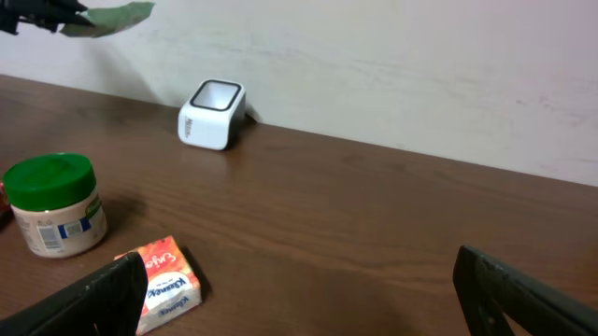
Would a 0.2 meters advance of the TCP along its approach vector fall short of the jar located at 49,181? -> no
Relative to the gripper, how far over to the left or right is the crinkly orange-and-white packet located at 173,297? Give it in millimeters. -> 97 millimeters to the left
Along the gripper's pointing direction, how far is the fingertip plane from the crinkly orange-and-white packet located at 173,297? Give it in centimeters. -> 9.9 centimeters
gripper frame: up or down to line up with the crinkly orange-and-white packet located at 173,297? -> down
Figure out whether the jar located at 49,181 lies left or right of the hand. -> left
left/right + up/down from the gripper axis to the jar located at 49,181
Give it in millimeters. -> 211 millimeters to the left, 46 millimeters down
